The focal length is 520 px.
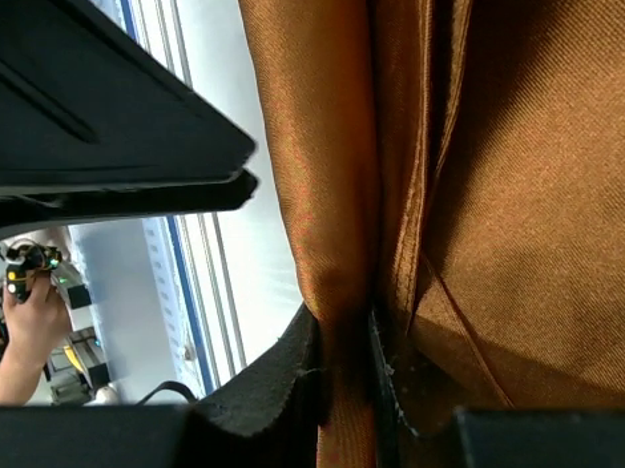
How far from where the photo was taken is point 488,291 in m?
0.11

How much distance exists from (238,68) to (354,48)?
85mm

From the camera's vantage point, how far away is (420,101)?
0.382ft

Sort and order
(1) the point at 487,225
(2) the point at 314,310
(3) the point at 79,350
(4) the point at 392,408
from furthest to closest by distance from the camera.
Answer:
(3) the point at 79,350, (2) the point at 314,310, (1) the point at 487,225, (4) the point at 392,408

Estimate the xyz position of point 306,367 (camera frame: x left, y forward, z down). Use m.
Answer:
(0.001, 0.101, 0.026)

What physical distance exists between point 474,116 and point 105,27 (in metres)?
0.09

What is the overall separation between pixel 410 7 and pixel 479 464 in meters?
0.10

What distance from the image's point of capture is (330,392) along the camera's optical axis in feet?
0.44

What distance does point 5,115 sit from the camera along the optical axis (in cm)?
11.8

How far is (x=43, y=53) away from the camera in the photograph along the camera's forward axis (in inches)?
4.75

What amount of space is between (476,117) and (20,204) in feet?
0.41

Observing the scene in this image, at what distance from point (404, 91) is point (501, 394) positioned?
0.241 ft

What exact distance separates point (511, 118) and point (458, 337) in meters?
0.05

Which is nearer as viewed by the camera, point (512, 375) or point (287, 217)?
point (512, 375)

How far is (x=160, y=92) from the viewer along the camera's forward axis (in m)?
0.12

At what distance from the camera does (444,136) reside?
11.2 cm

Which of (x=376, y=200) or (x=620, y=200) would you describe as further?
(x=376, y=200)

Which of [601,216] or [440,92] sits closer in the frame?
[601,216]

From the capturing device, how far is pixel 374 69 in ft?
0.42

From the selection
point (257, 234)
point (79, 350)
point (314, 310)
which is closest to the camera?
point (314, 310)

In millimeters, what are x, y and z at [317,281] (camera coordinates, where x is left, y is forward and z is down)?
(-1, 128, 12)

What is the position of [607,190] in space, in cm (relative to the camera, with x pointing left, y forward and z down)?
(-5.0, 8.5, -0.7)

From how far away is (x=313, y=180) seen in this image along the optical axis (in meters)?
0.12
